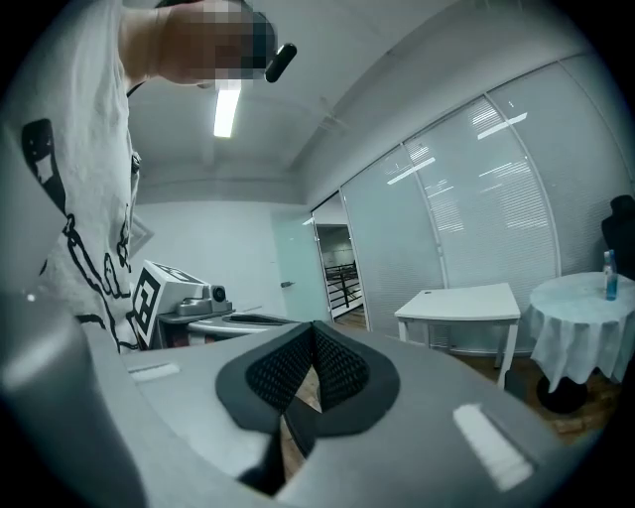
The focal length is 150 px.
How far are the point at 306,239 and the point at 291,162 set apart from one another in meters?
1.798

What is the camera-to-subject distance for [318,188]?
2.922 metres

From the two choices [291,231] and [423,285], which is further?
[291,231]

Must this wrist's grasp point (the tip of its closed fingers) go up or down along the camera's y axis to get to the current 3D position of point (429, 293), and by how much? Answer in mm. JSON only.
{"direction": "down", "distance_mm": 389}

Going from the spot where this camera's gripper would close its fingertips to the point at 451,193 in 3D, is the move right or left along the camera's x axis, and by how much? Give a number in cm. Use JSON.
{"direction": "right", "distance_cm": 139.5}

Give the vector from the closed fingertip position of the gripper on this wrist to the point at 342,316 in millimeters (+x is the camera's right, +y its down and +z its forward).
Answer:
(650, 1565, 3466)

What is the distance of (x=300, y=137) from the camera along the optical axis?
2474mm

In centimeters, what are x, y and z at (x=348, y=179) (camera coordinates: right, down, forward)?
(52.0, -119.4, 231.0)

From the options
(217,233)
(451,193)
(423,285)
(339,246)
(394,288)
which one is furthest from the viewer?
(339,246)

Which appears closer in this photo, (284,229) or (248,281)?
(248,281)

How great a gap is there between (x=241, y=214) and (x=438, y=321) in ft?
10.164

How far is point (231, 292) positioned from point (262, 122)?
2.943 meters

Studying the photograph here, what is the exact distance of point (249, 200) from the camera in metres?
2.695

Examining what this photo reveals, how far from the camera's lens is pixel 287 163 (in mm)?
3088

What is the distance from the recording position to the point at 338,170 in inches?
96.38

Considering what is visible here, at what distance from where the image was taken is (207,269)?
2.177 m

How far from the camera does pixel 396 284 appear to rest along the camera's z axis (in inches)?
72.25

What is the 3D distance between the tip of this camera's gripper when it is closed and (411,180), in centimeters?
202.3

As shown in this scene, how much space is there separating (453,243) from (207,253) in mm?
3397

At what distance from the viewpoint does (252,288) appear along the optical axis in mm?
2489

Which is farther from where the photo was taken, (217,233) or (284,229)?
(284,229)

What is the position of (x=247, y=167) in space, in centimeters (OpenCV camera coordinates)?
(-145.7, -177.0, 275.0)

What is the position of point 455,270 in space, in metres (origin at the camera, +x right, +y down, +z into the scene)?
(1.441, 0.196, 1.230)

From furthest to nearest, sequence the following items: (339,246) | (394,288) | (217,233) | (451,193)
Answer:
1. (339,246)
2. (217,233)
3. (394,288)
4. (451,193)

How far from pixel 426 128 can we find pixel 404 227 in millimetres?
1249

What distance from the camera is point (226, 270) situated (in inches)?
91.74

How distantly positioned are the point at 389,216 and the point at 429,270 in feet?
2.715
